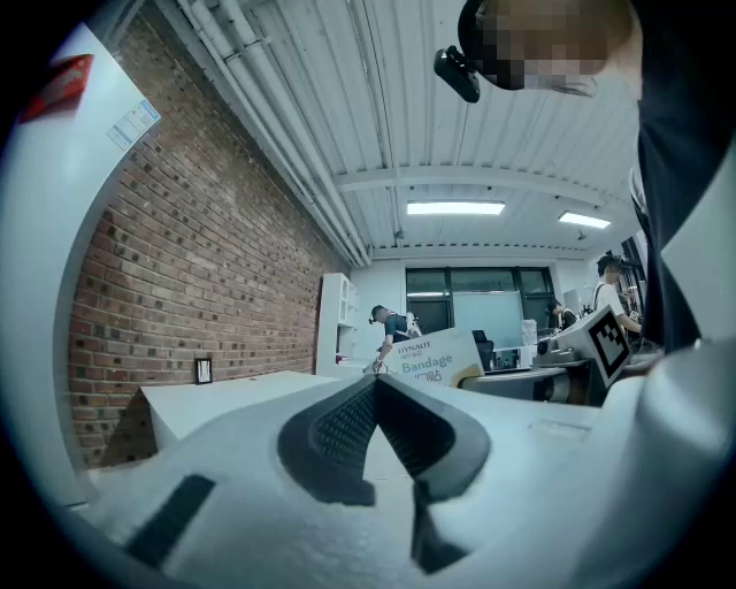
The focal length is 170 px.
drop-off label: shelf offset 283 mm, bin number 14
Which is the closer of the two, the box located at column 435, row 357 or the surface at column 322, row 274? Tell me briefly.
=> It's the box located at column 435, row 357.
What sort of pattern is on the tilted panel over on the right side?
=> A black and white square marker pattern
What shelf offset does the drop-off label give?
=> The shelf offset is 283 mm.
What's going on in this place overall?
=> This is a fisheye view of an indoor workspace with a brick wall on the left and a white ceiling with pipes and lights. Dark gripper jaws are in the foreground, and several people are standing or working around tables. One person with a blurred face is close to the camera at the upper right.
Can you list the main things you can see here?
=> Gripper jaws, people, tables, shelves, ceiling lights, a wall
